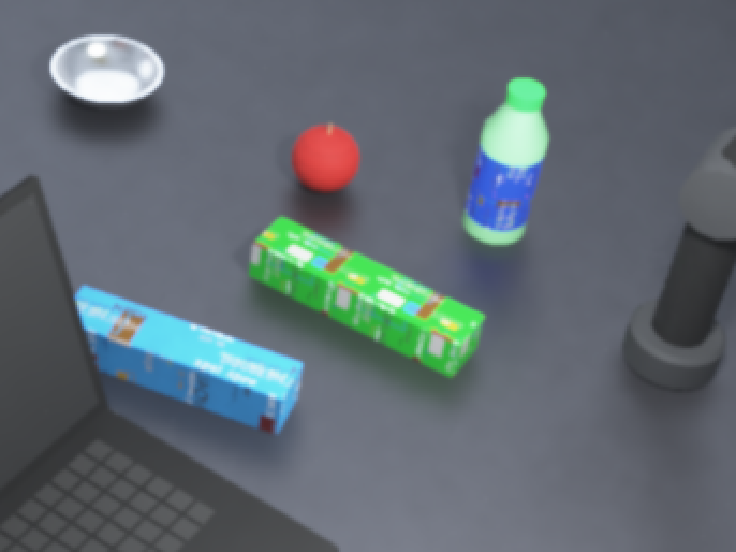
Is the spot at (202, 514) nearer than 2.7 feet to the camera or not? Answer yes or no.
no
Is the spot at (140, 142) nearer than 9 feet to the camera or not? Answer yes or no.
yes
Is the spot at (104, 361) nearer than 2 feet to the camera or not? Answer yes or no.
no
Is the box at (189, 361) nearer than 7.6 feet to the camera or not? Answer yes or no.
yes
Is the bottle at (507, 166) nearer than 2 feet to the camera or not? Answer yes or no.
no
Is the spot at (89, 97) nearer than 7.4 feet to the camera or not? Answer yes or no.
yes
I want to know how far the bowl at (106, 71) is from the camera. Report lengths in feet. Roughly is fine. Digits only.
5
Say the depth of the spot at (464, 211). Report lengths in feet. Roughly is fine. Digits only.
5
